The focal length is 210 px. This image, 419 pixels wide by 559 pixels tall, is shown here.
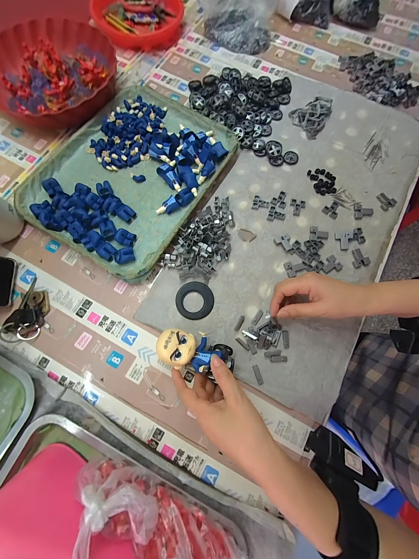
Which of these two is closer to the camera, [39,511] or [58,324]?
[39,511]

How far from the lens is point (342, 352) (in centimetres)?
31.1

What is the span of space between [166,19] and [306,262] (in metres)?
0.618

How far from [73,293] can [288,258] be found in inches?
13.91

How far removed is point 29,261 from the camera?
33.1 cm

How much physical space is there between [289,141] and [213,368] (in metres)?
0.432

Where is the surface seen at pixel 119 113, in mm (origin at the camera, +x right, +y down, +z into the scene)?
(-173, -318, 393)

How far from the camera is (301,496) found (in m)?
0.184

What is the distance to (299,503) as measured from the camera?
7.22 inches

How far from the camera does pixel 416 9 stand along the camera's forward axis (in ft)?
1.580

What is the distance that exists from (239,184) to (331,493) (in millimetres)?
428

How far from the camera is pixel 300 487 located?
18.6 cm

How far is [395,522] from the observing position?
0.205 meters

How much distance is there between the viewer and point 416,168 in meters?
0.393

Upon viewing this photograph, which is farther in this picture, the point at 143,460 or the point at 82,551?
the point at 143,460

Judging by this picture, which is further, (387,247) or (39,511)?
(387,247)

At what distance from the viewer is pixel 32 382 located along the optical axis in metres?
0.282

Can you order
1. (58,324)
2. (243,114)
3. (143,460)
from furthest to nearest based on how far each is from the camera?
(243,114), (58,324), (143,460)

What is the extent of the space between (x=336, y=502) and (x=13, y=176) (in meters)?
0.634

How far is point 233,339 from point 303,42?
671 mm

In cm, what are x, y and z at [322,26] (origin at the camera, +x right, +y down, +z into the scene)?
(25.8, -57.7, 46.8)

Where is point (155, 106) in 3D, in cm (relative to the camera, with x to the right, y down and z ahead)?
(-10.8, -34.3, 40.6)

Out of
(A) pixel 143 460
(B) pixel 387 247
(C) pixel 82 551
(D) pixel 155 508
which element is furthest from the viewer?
(B) pixel 387 247
